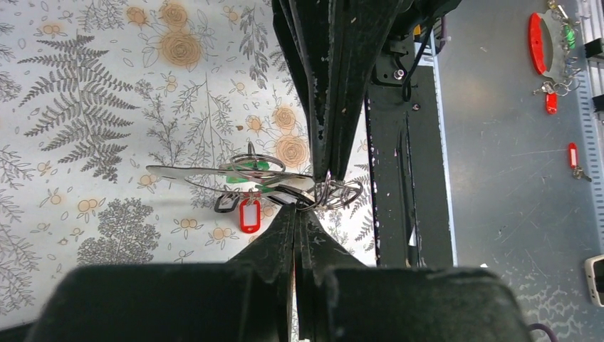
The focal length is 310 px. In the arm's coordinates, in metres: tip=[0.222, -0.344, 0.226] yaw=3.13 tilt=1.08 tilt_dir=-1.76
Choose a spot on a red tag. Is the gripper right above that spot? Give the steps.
Red tag: pixel (248, 210)
Spot straight below the gripper: (242, 222)
Offset right in the image ~ 0.006 m
Offset up in the image ~ 0.014 m
Image right, in the arm's axes = (cos(yaw), sin(yaw)) = (cos(3.13), sin(3.13)) = (-1.000, 0.012)
Image up, in the arm's axes = (-sin(yaw), cos(yaw)) = (-0.012, -1.000)
Move = offset right * image right + offset up * image up = 0.006 * (-1.000, 0.012) + 0.014 * (-0.012, -1.000) = (-0.006, -0.014) m
Target = tip + move = (0.222, -0.344) + (-0.006, -0.014) = (0.216, -0.358) m
Distance to move = sqrt((-0.006)**2 + (-0.014)**2) = 0.015 m
Lined up (within 0.02 m)? 0.015 < 0.02, so yes
